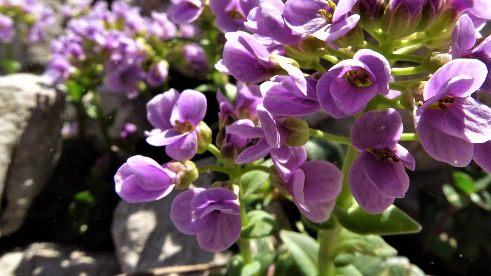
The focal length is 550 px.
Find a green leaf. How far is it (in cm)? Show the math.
Location: (377, 222)
Edge pixels: (336, 216), (420, 225)
Apparent size = √((420 - 336)² + (225 - 216)²) = 84 px
Actual size ≈ 1.0 cm
Distance = focal length · actual size / apparent size = 550 · 1.0 / 84 = 6.5 cm
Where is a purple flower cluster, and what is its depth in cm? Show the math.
Location: (123, 47)
Edge pixels: (52, 43), (204, 53)
Apparent size = √((204 - 52)² + (53 - 43)²) = 152 px
Actual size ≈ 3.1 cm
Distance = focal length · actual size / apparent size = 550 · 3.1 / 152 = 11.2 cm
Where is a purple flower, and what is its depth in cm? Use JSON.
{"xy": [454, 113], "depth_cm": 5.1}
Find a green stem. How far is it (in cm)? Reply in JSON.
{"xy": [345, 190], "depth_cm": 6.7}
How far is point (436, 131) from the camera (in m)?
0.052
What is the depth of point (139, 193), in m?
0.058
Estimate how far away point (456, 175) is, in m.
0.095
